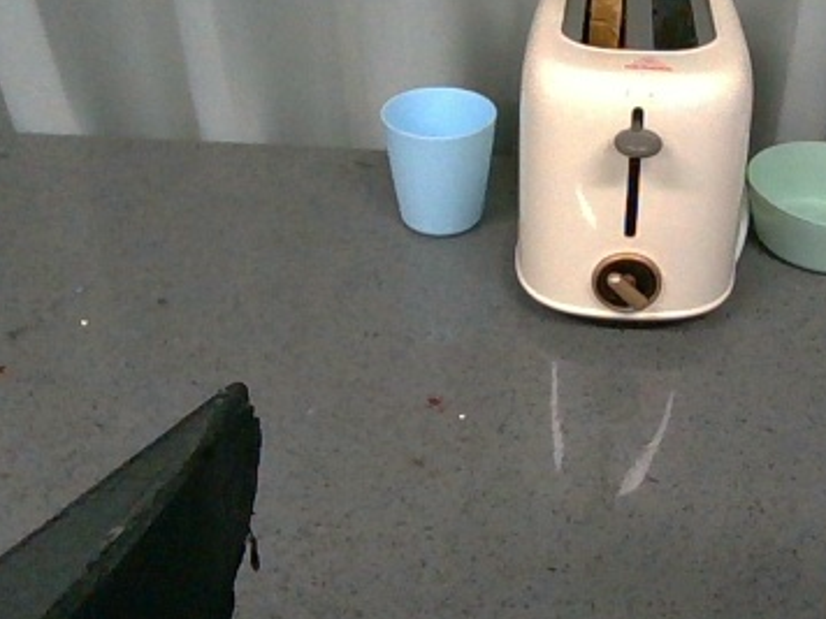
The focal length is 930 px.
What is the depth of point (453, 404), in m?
0.503
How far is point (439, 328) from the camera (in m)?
0.560
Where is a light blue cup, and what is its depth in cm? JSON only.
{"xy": [439, 158], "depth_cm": 60.7}
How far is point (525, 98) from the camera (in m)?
0.509
